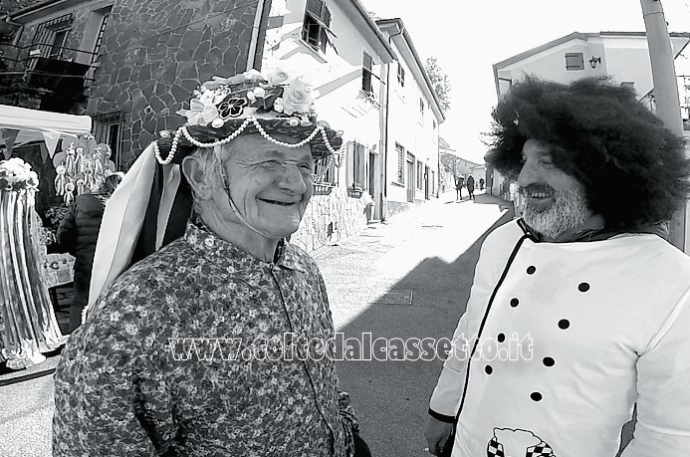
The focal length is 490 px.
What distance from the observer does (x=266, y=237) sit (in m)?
1.51

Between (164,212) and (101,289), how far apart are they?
29cm

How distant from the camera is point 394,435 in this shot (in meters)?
3.62

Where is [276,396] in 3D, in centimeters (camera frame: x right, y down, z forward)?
(-20, 48, 142)

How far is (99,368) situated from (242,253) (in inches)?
18.5

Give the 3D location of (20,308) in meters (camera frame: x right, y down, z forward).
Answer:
(-3.16, 0.78, 4.90)

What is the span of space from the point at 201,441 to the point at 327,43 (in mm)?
10413

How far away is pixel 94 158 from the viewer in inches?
312

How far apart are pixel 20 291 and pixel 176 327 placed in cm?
456

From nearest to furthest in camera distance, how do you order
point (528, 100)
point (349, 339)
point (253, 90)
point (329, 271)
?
point (253, 90), point (528, 100), point (349, 339), point (329, 271)

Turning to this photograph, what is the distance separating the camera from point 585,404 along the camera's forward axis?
57.2 inches

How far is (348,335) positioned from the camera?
5.85m

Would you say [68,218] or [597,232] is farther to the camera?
[68,218]

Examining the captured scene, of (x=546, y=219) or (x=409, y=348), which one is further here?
(x=409, y=348)

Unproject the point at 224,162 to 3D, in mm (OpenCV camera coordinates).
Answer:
(-351, -192, 1446)

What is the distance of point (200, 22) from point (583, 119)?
8.94 meters

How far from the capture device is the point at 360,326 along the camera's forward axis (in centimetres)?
610

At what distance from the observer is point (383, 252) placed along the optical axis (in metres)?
10.6

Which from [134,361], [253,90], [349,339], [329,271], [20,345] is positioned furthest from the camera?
[329,271]

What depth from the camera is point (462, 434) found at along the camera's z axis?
1787 millimetres

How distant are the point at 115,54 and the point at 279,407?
1088 cm

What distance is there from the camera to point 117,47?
1038 centimetres

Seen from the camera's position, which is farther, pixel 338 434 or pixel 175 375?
pixel 338 434
